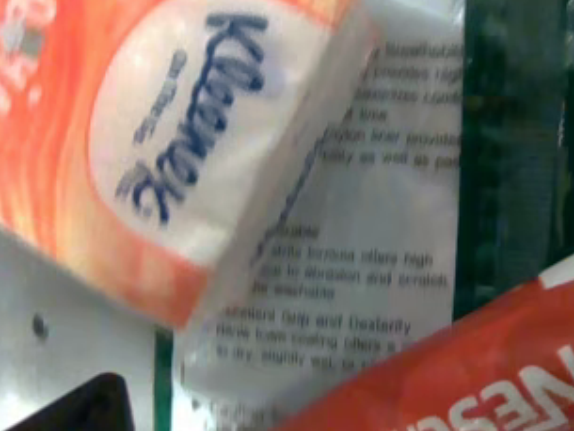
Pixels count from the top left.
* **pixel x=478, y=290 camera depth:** 9.8 cm
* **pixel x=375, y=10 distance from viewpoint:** 9.8 cm
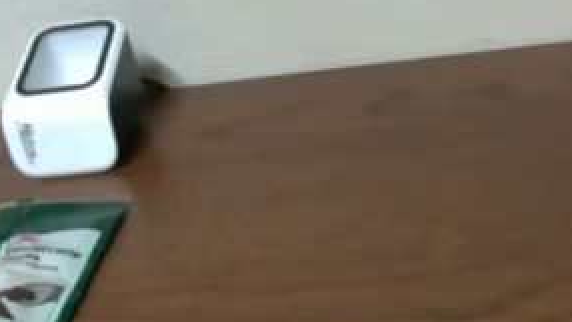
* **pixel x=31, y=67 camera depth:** 52.9 cm
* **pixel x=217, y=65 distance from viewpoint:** 62.2 cm
